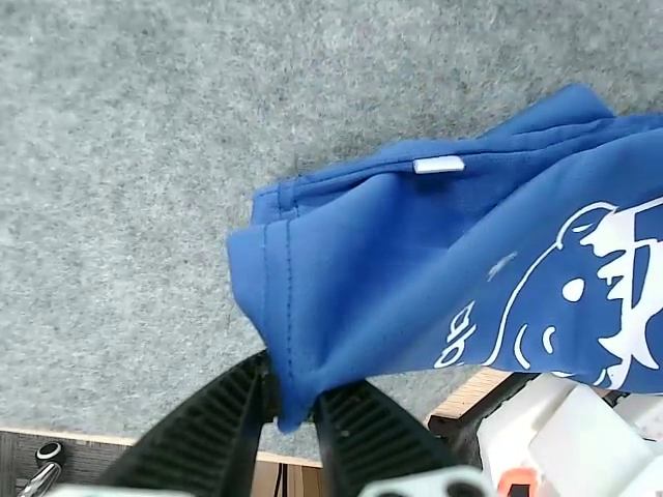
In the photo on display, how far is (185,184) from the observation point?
18.5 cm

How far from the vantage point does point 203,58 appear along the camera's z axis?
16.6cm

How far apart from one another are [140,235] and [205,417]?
4.67 inches

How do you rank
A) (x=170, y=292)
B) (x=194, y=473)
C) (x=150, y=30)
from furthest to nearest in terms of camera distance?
(x=170, y=292)
(x=150, y=30)
(x=194, y=473)

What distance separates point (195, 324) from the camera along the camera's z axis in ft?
0.703

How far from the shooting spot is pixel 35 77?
16.5 cm

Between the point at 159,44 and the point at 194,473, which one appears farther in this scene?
the point at 159,44

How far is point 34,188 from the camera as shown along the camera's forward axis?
0.596 ft

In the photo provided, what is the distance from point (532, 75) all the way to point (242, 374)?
0.495 ft

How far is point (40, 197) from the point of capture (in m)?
0.183

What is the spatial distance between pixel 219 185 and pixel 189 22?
0.058m

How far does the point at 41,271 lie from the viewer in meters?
0.197

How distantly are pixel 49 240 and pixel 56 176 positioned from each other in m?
0.028

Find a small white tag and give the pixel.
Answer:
(437,163)

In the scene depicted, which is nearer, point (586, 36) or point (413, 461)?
point (413, 461)

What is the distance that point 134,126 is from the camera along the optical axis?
0.571 ft

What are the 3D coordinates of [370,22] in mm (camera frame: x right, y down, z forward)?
(17, -78, 165)

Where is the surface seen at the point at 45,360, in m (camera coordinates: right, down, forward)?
(-0.126, 0.053, 0.217)
